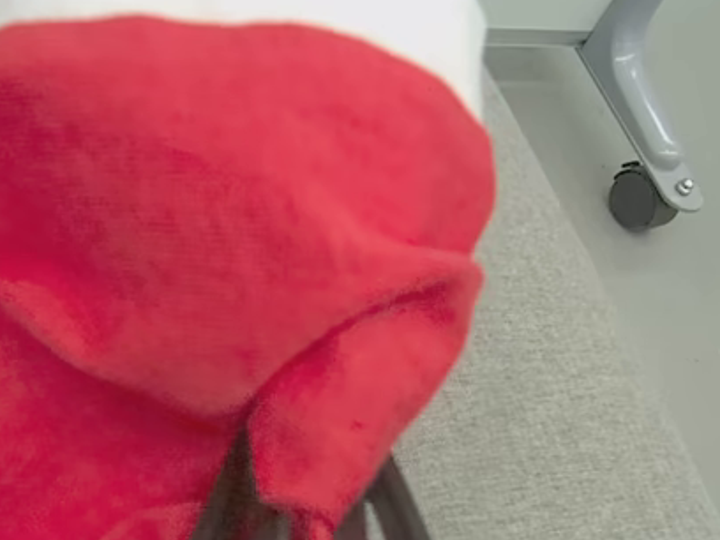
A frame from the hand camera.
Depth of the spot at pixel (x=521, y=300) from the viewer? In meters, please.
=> 0.232 m.
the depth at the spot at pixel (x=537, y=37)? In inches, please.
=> 32.3 in.
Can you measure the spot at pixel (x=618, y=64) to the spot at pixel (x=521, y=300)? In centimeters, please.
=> 65.7 cm.
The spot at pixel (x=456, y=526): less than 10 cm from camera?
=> No.
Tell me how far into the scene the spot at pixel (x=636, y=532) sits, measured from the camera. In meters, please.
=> 0.201 m.
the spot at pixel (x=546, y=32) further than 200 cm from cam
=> No.
